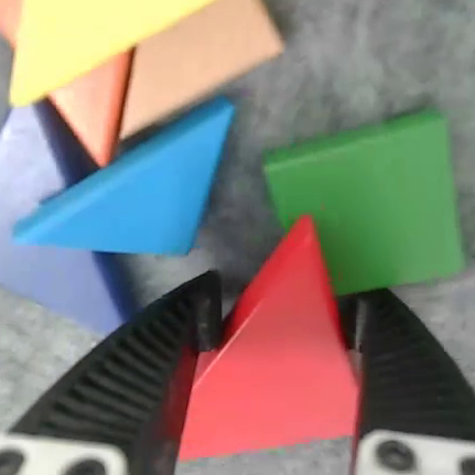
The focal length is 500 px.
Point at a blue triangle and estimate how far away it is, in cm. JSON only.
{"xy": [135, 194], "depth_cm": 9.6}
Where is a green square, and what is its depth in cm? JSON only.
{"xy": [371, 205], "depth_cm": 10.0}
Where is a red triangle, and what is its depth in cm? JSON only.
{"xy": [278, 377], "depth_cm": 11.6}
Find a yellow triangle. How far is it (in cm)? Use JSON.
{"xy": [119, 2], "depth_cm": 7.1}
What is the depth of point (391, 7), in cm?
8.8
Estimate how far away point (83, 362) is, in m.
0.092
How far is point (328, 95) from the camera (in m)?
0.096
